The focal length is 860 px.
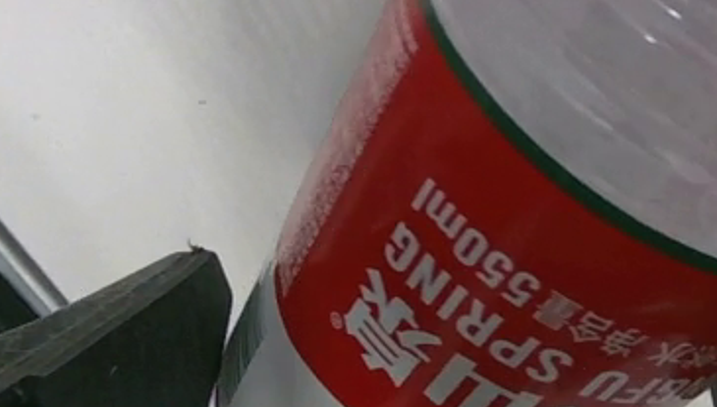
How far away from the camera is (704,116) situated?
0.080 m

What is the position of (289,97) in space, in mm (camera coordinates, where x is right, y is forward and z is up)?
(-13, 173, 21)

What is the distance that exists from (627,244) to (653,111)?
0.045 feet

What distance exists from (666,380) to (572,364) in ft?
0.040

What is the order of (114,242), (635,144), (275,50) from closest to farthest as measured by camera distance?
1. (635,144)
2. (275,50)
3. (114,242)

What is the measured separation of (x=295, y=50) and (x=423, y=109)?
7.9 cm

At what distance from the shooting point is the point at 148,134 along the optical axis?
0.654ft

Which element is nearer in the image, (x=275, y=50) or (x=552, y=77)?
(x=552, y=77)

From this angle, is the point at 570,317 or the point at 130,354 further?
the point at 130,354

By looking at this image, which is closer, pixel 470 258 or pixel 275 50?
pixel 470 258

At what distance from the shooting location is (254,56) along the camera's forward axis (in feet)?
0.560

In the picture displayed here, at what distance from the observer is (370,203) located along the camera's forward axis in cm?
10.1

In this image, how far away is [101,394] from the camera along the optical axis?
0.110 m

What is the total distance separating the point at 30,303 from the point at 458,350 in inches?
7.56

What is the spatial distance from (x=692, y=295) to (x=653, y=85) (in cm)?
2.3

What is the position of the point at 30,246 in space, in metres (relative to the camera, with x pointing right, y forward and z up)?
(-0.088, 0.247, -0.011)

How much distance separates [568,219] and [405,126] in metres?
0.021

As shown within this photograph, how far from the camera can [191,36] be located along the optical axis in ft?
0.576

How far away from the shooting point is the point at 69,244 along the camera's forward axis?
23.8 centimetres

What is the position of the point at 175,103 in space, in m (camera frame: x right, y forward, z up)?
(-0.038, 0.189, 0.022)

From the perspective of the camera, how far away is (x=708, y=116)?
0.262ft

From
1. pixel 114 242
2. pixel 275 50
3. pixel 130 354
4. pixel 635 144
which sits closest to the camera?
pixel 635 144

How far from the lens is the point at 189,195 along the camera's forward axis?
206mm
